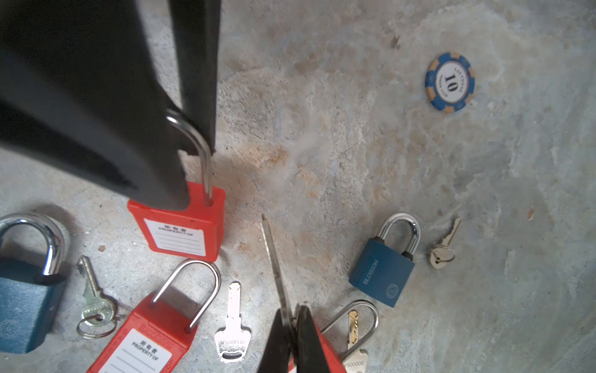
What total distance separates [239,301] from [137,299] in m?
0.066

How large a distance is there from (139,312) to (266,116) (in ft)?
0.443

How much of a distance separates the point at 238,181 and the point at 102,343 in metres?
0.131

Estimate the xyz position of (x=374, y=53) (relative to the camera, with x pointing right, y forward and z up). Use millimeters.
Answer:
(62, 149, 98)

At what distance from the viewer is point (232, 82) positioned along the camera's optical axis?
0.137 metres

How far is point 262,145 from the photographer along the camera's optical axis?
0.142 metres

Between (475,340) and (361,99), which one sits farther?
(475,340)

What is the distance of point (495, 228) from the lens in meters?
0.175

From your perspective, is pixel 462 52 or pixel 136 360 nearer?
pixel 136 360

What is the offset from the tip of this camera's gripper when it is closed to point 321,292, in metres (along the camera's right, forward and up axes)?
(0.027, 0.061, -0.013)

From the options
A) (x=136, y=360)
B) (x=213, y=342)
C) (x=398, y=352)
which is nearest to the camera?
(x=136, y=360)

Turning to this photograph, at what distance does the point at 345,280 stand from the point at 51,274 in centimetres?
18.4

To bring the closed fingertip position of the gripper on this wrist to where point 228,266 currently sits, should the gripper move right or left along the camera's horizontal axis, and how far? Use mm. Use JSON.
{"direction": "left", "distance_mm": 39}

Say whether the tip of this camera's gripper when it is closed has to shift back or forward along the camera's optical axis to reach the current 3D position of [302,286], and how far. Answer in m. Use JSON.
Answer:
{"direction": "forward", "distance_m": 0.059}

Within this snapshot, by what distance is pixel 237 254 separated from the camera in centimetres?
14.5

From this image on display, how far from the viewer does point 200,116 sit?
0.225 ft

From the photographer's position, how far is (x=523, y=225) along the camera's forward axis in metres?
0.178

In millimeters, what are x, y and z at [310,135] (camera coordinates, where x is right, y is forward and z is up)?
(16, 147, 43)

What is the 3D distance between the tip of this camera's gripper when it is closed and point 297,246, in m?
0.060

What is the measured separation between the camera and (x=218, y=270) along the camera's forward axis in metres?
0.142

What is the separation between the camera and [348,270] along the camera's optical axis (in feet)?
0.518

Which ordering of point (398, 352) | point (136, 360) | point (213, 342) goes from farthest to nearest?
point (398, 352) > point (213, 342) > point (136, 360)

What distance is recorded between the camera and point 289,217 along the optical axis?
0.148 m

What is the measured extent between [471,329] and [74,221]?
30.7 centimetres

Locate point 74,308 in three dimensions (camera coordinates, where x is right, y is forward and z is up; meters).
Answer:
(-0.135, 0.132, -0.063)

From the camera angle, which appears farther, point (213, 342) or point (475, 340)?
point (475, 340)

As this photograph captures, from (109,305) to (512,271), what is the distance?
1.019ft
